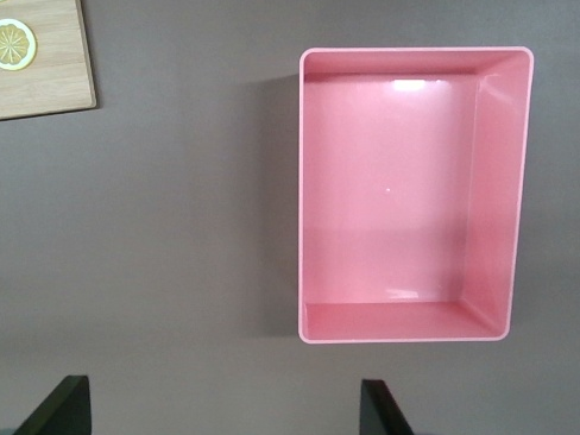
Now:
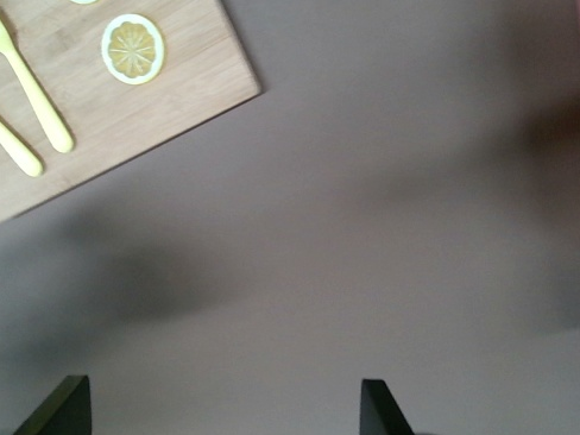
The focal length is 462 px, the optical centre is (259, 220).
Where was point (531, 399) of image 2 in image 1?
[232, 387]
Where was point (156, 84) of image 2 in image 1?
[20, 74]
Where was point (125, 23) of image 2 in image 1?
[11, 24]
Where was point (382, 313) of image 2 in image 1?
[141, 295]
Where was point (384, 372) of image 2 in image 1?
[132, 345]
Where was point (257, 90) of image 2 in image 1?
[93, 104]
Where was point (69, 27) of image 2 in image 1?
out of view
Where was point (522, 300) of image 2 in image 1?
[238, 306]
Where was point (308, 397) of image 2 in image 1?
[66, 356]
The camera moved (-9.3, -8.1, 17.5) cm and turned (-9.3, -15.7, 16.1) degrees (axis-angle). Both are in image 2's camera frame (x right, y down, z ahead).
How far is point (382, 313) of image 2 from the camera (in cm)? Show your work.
Match in image 1: (141, 295)
Lens distortion: small
With the camera's turn undone = (141, 295) rotated by (9.3, 15.7, -16.1) degrees = (283, 230)
Parallax in x = 283 - 382 = -99 px
Pixels from centre = 283 - 259 = 24 px
Depth = (focal length * move right - pixels from centre * move ahead) / parallax = (462 * (-9.3) - 24 * 17.5) / (-99) = (-4296.6 - 420) / (-99) = -4716.6 / (-99) = 47.6 cm
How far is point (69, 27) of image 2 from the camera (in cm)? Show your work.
Match in image 1: out of view, so can't triangulate
Estimated depth: about 41.4 cm
